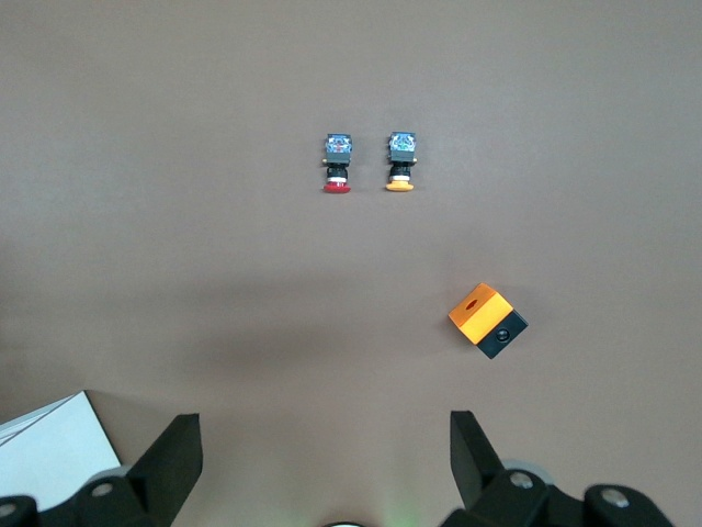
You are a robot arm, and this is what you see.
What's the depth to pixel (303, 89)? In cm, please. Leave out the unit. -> 59.8
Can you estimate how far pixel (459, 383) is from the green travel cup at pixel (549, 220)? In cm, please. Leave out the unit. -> Green travel cup not found
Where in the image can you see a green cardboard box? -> Can't see any green cardboard box
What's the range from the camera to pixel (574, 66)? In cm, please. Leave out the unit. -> 59.2
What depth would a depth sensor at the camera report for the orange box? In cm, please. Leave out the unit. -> 57.1
